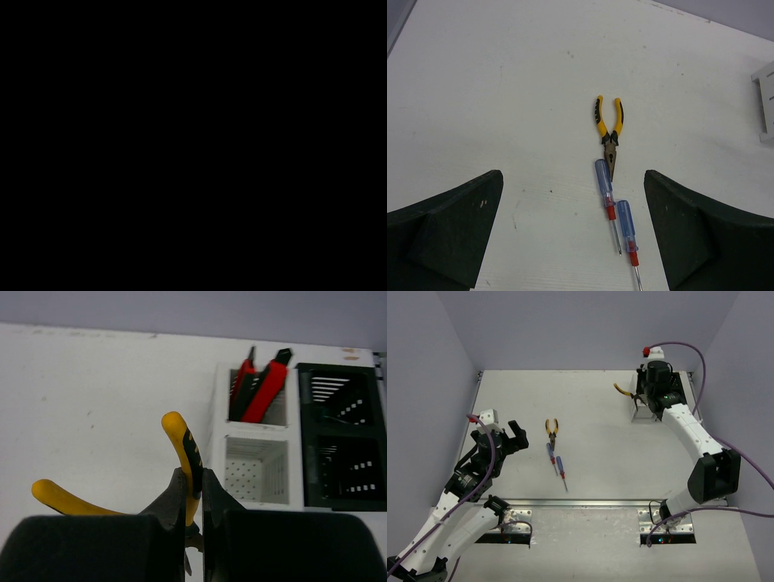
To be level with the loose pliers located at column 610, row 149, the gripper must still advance 0.183 metres.
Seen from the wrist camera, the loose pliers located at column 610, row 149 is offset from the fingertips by 0.057 metres right.
